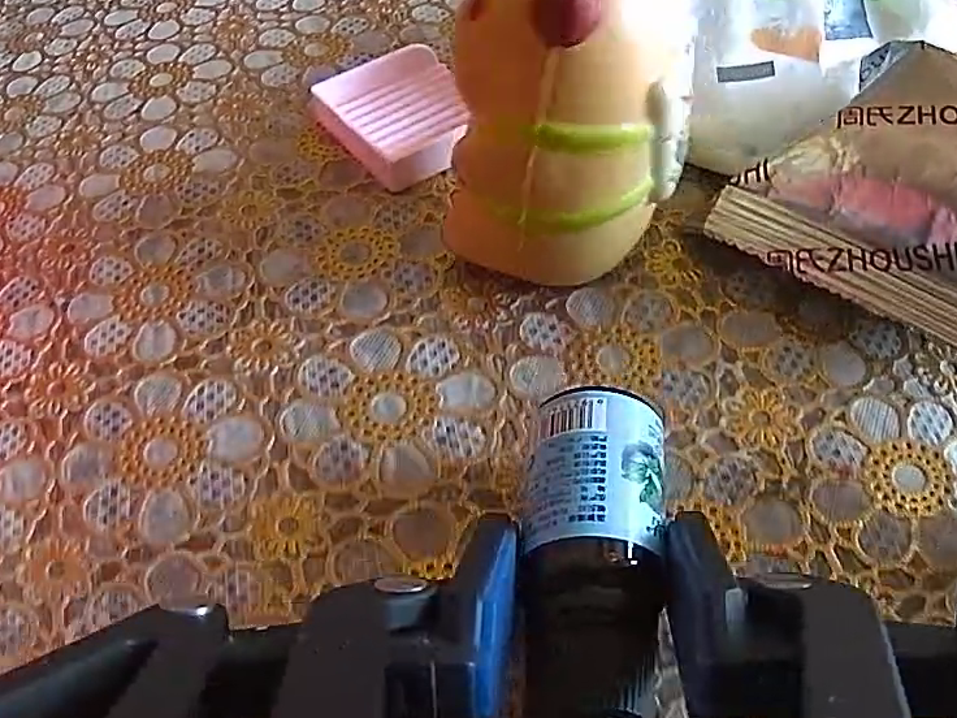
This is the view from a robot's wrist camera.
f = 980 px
Of the blue-white label seen at column 593, row 518 and the yellow hamster toy seen at column 562, row 116, which is smaller once you account for perspective?
(A) the yellow hamster toy (B) the blue-white label
Answer: B
If the pink soap dish seen at column 393, row 108 stays put, which way does the blue-white label seen at column 593, row 518 go to reach it, right or left?
(A) right (B) left
Answer: B
relative to the camera, is the pink soap dish seen at column 393, row 108 farther or closer than the blue-white label seen at column 593, row 518?
(A) closer (B) farther
Answer: B
In image coordinates, must the blue-white label seen at column 593, row 518 move up or down to reach the pink soap dish seen at column 393, row 108?
(A) up (B) down
Answer: A
In terms of the image's left and right, which way does the yellow hamster toy seen at column 562, row 116 go to reach the pink soap dish seen at column 393, row 108?
(A) right (B) left
Answer: B
As seen in the frame, should the blue-white label seen at column 593, row 518 be carried up or down to reach the yellow hamster toy seen at column 562, row 116?
(A) up (B) down
Answer: A
